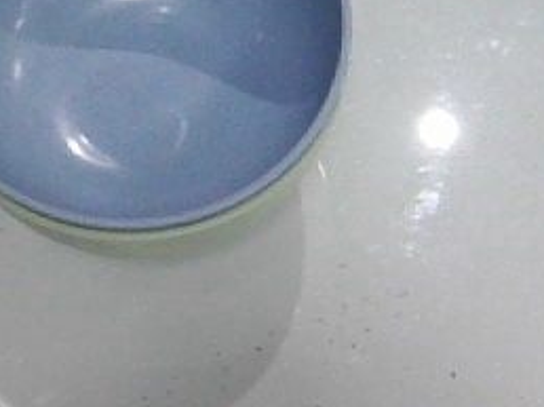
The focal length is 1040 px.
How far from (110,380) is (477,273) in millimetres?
132

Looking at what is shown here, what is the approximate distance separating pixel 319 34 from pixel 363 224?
0.071m

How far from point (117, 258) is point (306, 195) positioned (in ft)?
0.237

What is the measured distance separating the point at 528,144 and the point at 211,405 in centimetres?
15.3

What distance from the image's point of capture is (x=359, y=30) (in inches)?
16.29

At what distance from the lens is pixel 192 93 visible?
14.95 inches

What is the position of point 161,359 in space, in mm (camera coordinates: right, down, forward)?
(-37, 53, 348)

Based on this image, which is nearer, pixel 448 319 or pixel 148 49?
pixel 448 319

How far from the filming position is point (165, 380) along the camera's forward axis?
344mm

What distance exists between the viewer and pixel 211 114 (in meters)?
0.375

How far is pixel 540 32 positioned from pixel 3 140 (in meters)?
0.211

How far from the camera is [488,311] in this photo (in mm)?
356

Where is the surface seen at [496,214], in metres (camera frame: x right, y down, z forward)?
(0.081, 0.004, 0.374)

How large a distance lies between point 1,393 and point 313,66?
0.150 metres

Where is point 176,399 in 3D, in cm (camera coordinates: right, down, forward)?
(-3.2, 6.5, 34.1)

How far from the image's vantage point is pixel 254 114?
0.367 m

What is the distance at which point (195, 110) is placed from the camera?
1.238 ft

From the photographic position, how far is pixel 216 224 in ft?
1.019

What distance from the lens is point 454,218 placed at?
14.70 inches
